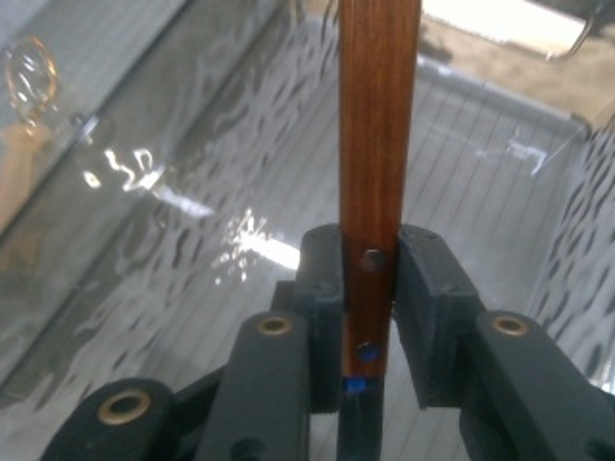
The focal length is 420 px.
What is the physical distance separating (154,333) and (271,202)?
8.4cm

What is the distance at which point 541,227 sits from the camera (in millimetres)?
206

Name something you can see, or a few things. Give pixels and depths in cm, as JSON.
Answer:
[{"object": "wood-handled utensil", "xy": [377, 135], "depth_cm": 8.0}]

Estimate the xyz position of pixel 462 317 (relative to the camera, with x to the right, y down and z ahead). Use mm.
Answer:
(26, 15, 70)

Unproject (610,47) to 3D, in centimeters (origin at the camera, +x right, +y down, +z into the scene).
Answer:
(13.9, -8.4, 18.2)

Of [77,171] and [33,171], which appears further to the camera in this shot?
[33,171]

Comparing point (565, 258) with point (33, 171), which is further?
point (33, 171)

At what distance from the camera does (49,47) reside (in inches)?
10.26

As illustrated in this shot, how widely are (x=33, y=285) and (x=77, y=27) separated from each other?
0.605 ft

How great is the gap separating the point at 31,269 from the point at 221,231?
0.081m

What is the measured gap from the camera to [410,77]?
0.251ft

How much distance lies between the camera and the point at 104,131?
15.6 centimetres

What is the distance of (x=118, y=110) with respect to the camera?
15.8 centimetres

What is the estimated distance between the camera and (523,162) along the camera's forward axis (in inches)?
8.61

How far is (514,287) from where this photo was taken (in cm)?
19.7

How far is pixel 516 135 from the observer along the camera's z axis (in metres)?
0.224

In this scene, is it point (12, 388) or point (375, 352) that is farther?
point (12, 388)

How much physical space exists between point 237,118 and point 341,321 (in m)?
0.124
